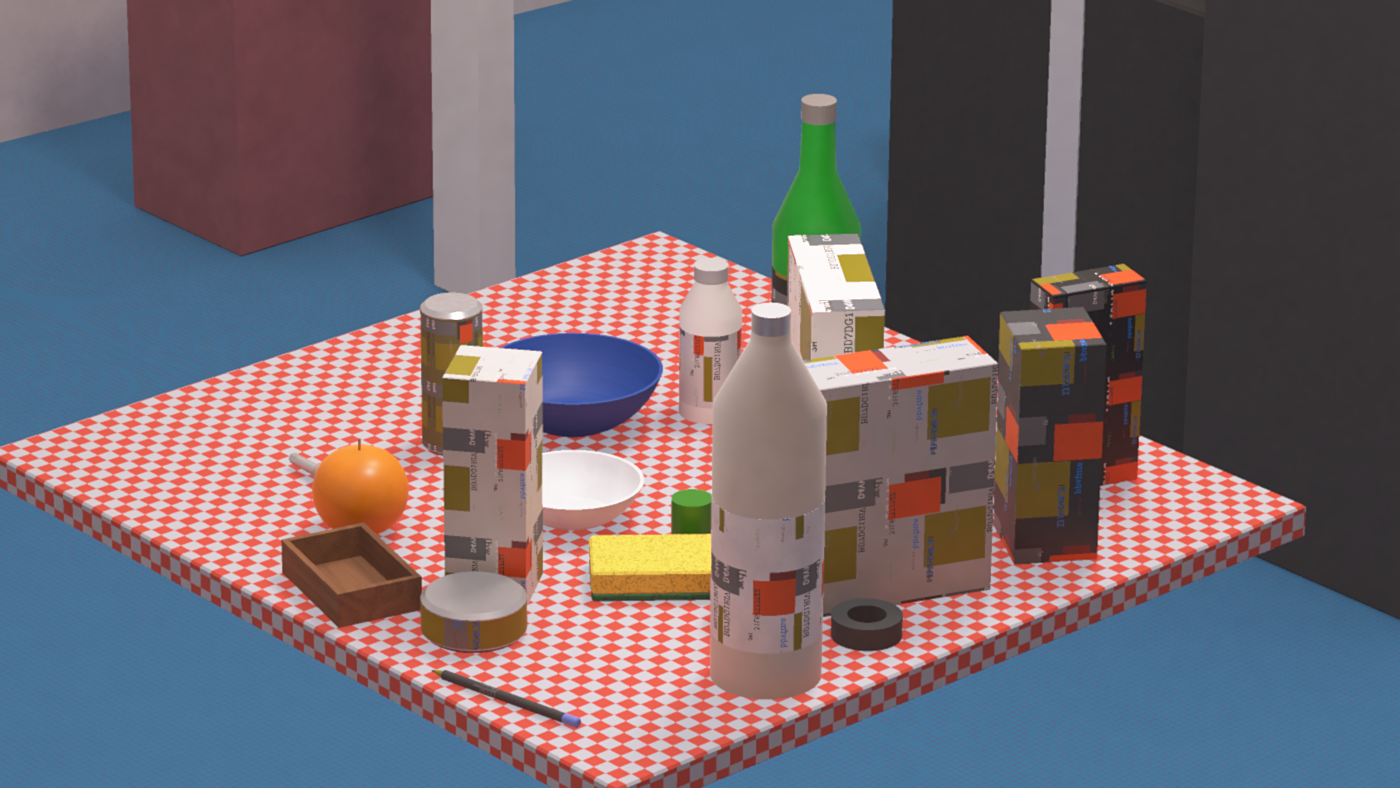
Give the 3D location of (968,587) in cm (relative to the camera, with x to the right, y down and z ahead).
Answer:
(21.8, 15.7, 426.1)

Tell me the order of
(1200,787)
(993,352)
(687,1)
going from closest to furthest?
(1200,787) < (993,352) < (687,1)

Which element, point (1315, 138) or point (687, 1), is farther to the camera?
point (687, 1)

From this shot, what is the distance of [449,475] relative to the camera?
419.5cm

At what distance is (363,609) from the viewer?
420.0cm

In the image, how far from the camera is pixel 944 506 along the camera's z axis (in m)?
4.222

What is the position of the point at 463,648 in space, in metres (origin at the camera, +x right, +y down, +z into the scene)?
(-0.187, 0.202, 4.151)

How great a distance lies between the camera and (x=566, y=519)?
4334 mm

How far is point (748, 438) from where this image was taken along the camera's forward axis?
157.51 inches

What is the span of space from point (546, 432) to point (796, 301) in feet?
0.882

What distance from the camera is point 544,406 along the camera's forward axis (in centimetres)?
448.8

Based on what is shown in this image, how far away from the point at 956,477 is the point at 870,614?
13.1cm

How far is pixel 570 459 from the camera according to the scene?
4.429 metres

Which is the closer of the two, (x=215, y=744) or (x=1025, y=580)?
(x=1025, y=580)

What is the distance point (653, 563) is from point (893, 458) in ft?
0.721

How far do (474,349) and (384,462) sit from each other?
166 mm

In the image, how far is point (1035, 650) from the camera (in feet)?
19.393

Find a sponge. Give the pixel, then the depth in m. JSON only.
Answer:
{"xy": [650, 567], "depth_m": 4.243}
